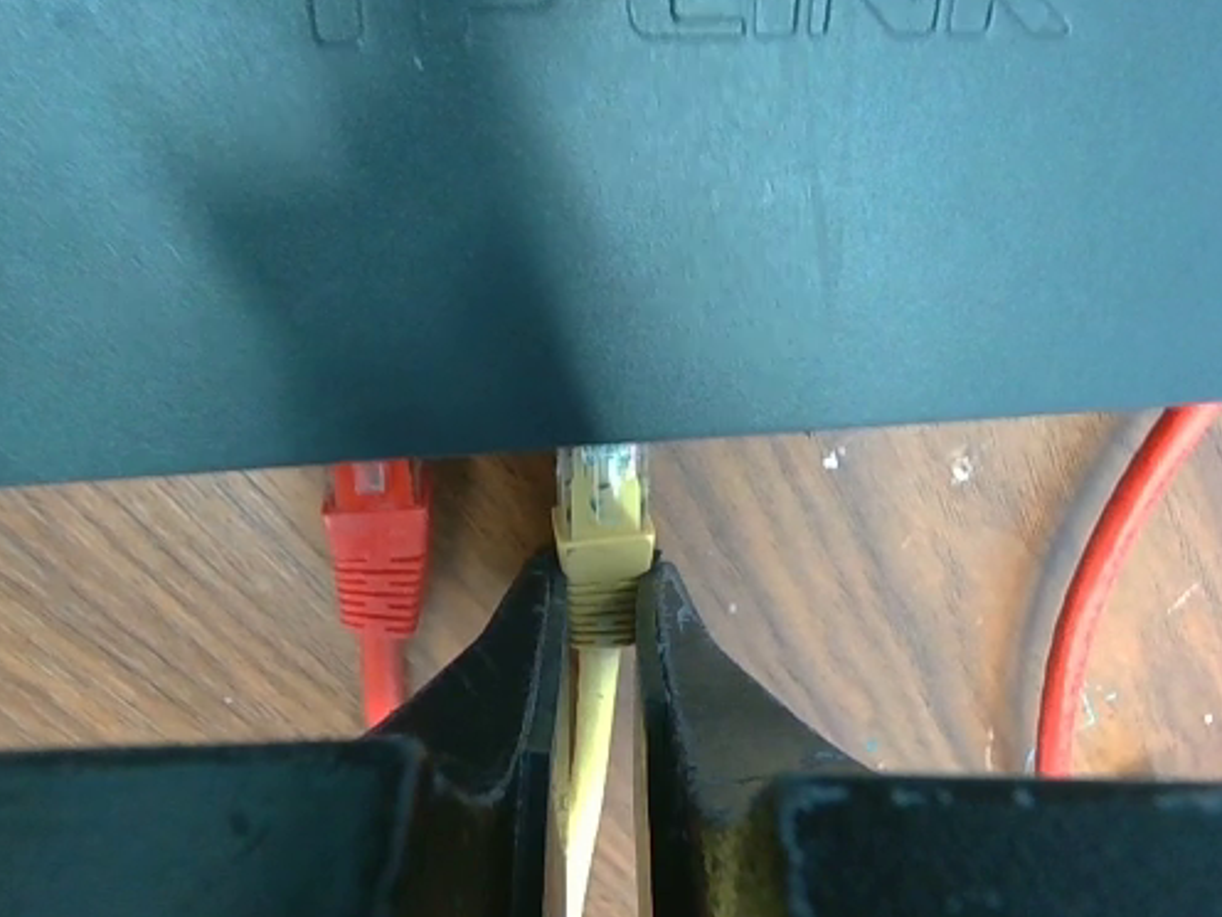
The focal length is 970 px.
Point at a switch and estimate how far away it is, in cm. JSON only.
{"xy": [592, 141], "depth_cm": 9.4}
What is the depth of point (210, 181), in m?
0.090
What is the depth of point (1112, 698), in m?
0.186
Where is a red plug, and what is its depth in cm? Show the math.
Location: (375, 536)
Endpoints: (336, 592), (424, 592)
Apparent span = 424 − 336 = 88 px
Real span ≈ 1.2 cm
Distance from the camera = focal length × real span / apparent span = 970 × 1.2 / 88 = 13.2 cm
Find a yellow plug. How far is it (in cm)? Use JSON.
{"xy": [604, 506], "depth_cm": 12.9}
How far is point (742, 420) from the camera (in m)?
0.113
